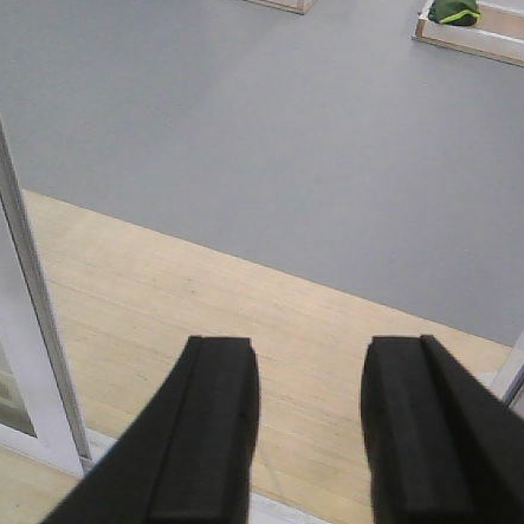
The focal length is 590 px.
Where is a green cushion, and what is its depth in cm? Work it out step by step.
Location: (453, 8)
Edge pixels: (434, 0), (476, 0)
Span in pixels = 476 - 434 = 42 px
Real span ≈ 16.8 cm
Distance = focal length · real span / span in pixels = 590 · 16.8 / 42 = 236.0 cm
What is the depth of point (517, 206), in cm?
178.7
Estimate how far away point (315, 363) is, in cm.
127.7
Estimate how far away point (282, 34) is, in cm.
240.3
